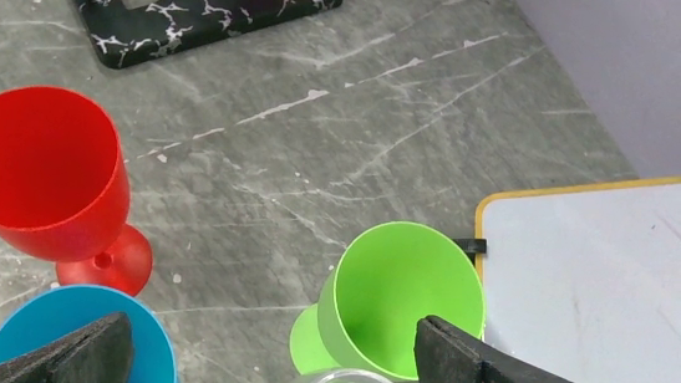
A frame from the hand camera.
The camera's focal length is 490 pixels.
Query: Would it be wrong to say the red goblet is in the left half of the picture? Return JSON.
Result: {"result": "no"}
Query: Which direction, left or right, in the camera's frame, would you tell someone to slide the red goblet so it sits level with the gripper side to side? Return JSON.
Result: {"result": "right"}
